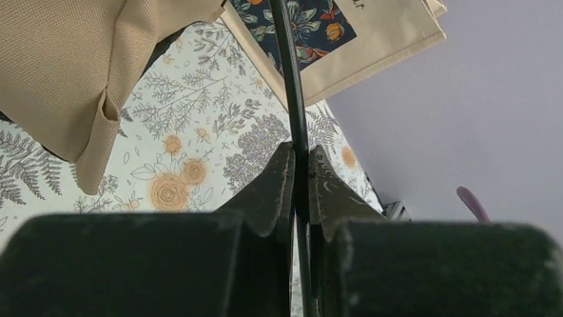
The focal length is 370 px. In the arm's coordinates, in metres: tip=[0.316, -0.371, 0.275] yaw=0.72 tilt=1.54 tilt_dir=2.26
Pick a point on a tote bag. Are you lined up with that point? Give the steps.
Tote bag: pixel (362, 7)
Spot straight below the gripper: (56, 265)
Error right in the image ≈ 0.187 m
Error up in the image ≈ 0.333 m
Image right, in the arm's axes = (cos(yaw), sin(yaw)) = (cos(0.72), sin(0.72)) = (0.752, 0.659)
Image up, in the arm's axes = (-sin(yaw), cos(yaw)) = (-0.659, 0.752)
Move = error right · image right + error up · image up = 0.187 · (0.752, 0.659) + 0.333 · (-0.659, 0.752) = (-0.079, 0.374) m
Target = tip + move = (0.316, -0.371) + (-0.079, 0.374) = (0.237, 0.003) m
Length of the move = √((-0.079)² + 0.374²) = 0.382 m
Lined up (within 0.02 m)? 0.382 ≥ 0.02, so no
